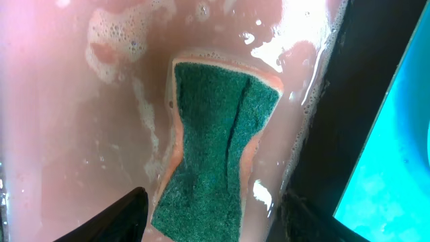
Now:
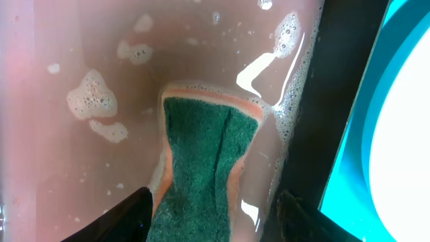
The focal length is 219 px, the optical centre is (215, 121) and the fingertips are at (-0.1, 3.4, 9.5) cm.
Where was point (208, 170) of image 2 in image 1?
[222, 145]
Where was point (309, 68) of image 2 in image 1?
[338, 35]
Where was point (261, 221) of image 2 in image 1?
[274, 205]
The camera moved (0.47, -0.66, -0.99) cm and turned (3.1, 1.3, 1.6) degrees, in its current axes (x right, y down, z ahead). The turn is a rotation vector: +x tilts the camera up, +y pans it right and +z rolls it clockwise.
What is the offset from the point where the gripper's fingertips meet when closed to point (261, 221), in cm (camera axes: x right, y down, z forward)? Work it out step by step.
Match in image 1: (274, 205)
Lens distortion: small
With the camera's turn undone = (274, 205) rotated by (-3.1, -1.3, -1.6) degrees = (272, 217)
Disparity in x = 272 − 261 = 11 px
Pixels from centre = 272 − 215 = 57 px
Depth = (focal length × move right − pixels from centre × move ahead) / disparity = (219 × 0.47 − 57 × (-0.99)) / 11 = (102.93 − (-56.43)) / 11 = 159.36 / 11 = 14.5 cm
Right of the camera = (x − centre x) × depth / focal length = (261 − 215) × 14.5 / 219 = 3.0 cm
Down from the camera = (y − centre y) × depth / focal length = (221 − 121) × 14.5 / 219 = 6.6 cm
From the fingertips = (right, down, depth) − fingertips = (3.0, 6.6, 14.5) − (-0.1, 3.4, 9.5) = (3.1, 3.2, 5.0) cm
Between the fingers? no
